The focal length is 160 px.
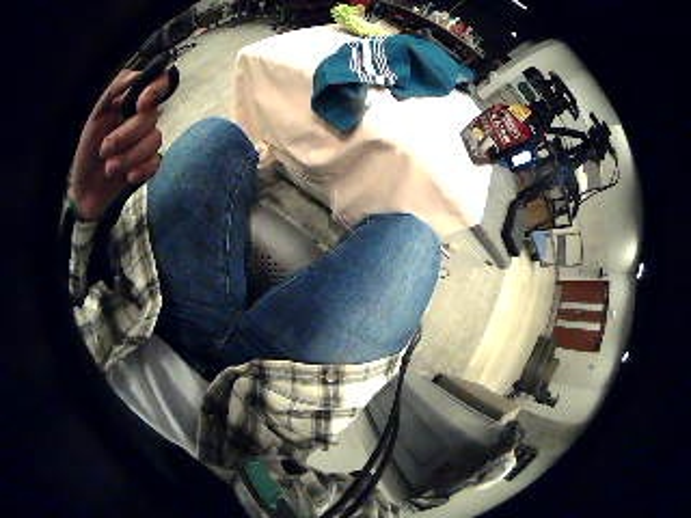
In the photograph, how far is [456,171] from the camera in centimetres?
22.6

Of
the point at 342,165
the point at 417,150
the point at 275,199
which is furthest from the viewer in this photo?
the point at 275,199

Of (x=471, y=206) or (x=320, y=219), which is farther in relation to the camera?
(x=320, y=219)

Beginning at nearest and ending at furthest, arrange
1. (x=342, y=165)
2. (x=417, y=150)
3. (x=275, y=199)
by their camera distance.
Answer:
(x=417, y=150) < (x=342, y=165) < (x=275, y=199)

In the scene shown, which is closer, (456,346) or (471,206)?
(471,206)

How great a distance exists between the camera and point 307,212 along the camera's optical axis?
720 millimetres

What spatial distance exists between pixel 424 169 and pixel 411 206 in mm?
79

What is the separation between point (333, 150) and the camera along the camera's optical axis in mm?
279

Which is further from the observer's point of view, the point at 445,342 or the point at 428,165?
the point at 445,342

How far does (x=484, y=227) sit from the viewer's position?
24.3cm

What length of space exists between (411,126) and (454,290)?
102.1cm

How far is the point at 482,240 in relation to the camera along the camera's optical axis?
260 mm

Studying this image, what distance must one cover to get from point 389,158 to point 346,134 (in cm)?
8.4

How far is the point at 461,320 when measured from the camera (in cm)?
91.3

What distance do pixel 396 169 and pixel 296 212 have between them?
573mm

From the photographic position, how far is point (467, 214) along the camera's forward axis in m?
0.231

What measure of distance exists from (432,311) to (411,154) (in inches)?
37.25

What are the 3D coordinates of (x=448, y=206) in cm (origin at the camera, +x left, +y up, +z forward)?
(-16.0, 7.2, 23.8)

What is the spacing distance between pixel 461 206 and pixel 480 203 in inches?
2.06

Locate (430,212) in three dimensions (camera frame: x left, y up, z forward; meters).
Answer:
(-0.142, 0.066, 0.268)

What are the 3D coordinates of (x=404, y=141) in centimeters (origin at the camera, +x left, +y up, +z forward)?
(-8.1, 16.2, 20.8)

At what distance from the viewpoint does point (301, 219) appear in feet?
2.348

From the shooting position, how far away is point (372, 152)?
0.785ft
